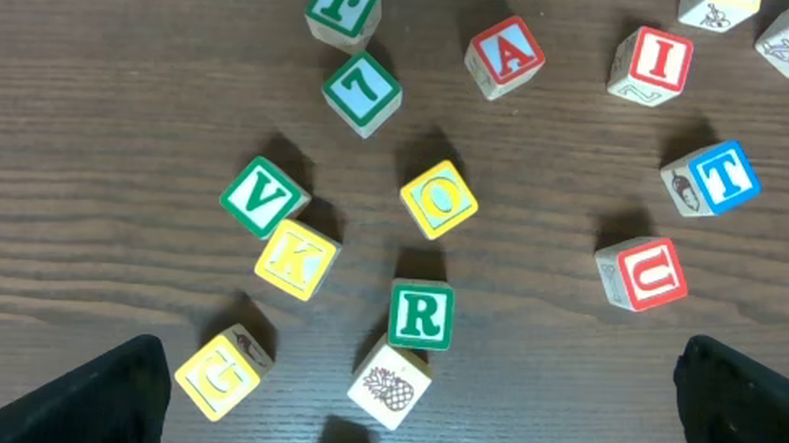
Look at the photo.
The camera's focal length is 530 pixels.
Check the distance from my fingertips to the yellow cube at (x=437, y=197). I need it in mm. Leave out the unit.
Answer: 167
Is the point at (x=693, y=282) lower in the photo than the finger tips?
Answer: nope
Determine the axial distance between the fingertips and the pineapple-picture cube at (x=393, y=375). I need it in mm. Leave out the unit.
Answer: 113
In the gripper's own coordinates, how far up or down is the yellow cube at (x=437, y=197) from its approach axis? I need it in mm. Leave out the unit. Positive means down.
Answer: 49
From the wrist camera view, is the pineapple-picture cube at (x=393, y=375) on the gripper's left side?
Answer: yep
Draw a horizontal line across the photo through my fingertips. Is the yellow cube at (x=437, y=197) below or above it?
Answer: above
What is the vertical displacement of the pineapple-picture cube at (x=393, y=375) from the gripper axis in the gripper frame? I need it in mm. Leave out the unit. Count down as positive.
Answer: 120
